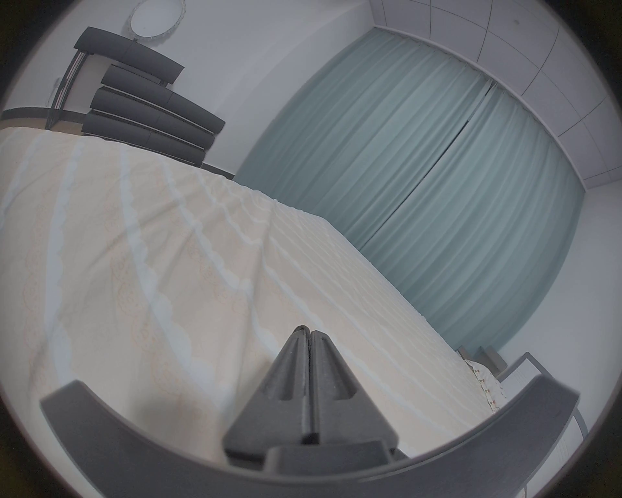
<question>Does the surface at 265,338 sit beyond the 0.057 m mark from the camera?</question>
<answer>Yes</answer>
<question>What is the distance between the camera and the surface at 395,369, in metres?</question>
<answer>0.221 m</answer>
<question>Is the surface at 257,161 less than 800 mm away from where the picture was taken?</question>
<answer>No</answer>
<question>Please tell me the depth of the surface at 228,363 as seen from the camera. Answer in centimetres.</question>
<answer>9.5 cm</answer>
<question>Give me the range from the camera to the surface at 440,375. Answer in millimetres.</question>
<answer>323 mm</answer>
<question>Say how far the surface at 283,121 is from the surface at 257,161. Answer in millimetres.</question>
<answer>549 mm</answer>
